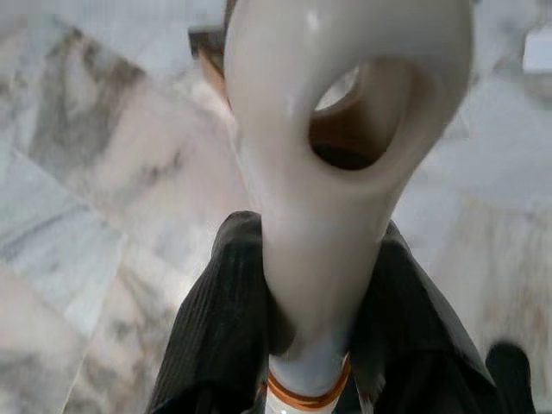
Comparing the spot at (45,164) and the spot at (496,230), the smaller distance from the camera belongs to the spot at (496,230).
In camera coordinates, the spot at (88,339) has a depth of 72.8 cm.
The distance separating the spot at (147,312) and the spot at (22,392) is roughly 30.3 cm.
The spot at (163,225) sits 75.1 cm from the camera.
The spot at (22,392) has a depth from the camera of 72.3 cm.
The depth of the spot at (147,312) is 72.4 cm.
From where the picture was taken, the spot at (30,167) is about 82.4 cm away.
